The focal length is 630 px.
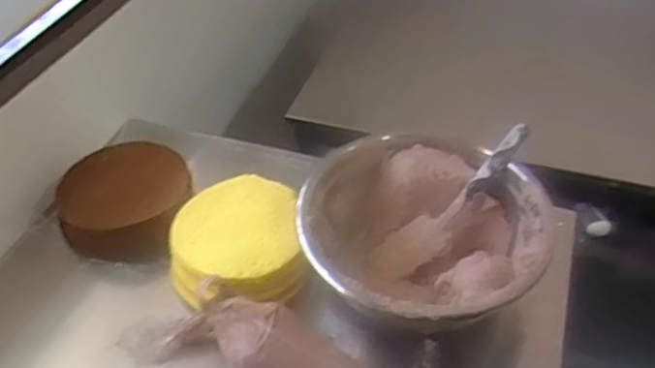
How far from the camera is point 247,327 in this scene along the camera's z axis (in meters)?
0.65

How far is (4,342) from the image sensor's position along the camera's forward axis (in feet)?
2.47

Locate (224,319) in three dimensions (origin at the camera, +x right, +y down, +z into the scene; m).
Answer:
(-0.107, 0.140, 0.659)

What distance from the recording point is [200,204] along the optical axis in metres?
0.77

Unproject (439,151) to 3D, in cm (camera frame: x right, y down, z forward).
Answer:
(13.7, -4.0, 77.6)

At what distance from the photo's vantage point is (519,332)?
714 mm

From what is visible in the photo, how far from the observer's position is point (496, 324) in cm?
72.0

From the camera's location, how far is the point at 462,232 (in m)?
0.77

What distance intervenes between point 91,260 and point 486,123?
3.196 feet

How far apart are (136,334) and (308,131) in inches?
16.81

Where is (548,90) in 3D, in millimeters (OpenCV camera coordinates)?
(483, -204, 1383)

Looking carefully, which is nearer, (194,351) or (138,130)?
(194,351)

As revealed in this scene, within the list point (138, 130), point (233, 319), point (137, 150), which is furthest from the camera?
point (138, 130)

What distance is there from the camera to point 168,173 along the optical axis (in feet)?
2.73

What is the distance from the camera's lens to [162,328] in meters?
0.72

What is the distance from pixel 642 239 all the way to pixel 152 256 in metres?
0.81

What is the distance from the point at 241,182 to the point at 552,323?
409 millimetres

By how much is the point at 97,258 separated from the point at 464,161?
474 millimetres

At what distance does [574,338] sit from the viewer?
1281 mm

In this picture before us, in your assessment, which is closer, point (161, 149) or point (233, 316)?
point (233, 316)

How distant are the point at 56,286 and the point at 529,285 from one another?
559 millimetres

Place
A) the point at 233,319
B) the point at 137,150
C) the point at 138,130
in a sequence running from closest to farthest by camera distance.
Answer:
the point at 233,319, the point at 137,150, the point at 138,130

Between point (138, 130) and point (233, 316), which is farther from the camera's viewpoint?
point (138, 130)
